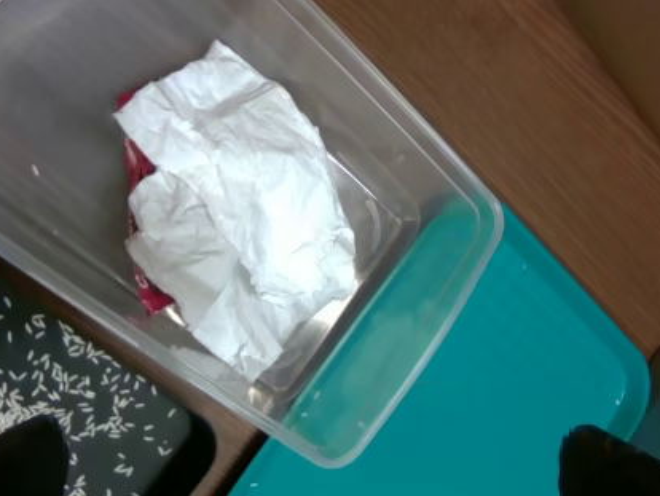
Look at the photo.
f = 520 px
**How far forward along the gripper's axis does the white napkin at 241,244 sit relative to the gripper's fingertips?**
20.7 cm

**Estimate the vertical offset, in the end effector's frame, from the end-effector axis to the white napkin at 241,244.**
down by 5.3 cm

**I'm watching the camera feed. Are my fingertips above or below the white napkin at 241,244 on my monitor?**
below

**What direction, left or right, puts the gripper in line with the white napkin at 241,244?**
left

